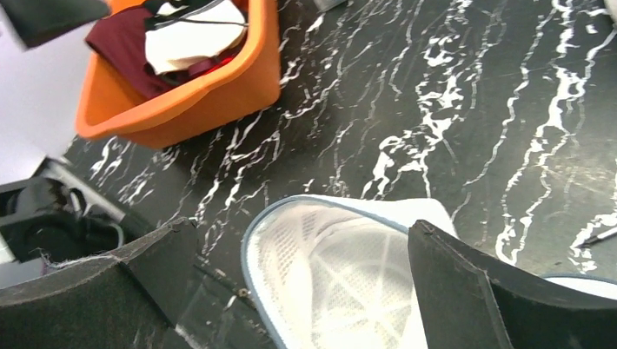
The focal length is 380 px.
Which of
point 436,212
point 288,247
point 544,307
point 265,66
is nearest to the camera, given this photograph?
point 544,307

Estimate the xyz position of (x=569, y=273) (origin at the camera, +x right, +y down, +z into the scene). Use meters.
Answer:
(0.199, 0.075, 0.276)

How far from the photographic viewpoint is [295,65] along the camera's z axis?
50.7 centimetres

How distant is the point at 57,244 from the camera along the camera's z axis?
0.416 meters

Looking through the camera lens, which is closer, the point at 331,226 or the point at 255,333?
the point at 331,226

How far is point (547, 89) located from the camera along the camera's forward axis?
0.342 metres

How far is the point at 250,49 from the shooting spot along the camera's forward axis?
0.388m

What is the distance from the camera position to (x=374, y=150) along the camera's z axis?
39.8cm

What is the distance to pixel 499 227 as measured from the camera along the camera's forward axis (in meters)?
0.311

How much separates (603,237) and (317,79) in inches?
13.34

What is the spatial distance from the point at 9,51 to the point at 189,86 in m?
0.405

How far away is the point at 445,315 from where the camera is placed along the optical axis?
0.345 feet

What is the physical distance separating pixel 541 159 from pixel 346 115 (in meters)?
0.204

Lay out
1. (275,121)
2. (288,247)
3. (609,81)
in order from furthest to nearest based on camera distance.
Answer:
(275,121) → (609,81) → (288,247)

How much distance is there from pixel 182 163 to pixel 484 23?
1.356ft

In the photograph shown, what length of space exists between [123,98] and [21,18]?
0.788 ft

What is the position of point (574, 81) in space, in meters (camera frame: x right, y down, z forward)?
(0.242, -0.085, 0.334)

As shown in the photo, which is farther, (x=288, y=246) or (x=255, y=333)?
(x=255, y=333)

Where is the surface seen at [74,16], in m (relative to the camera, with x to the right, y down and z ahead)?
(-0.198, -0.133, 0.324)

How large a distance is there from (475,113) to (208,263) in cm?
33.1

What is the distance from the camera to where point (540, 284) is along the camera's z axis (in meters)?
0.079

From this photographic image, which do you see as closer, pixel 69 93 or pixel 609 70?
pixel 609 70

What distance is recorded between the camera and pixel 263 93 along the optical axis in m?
0.460
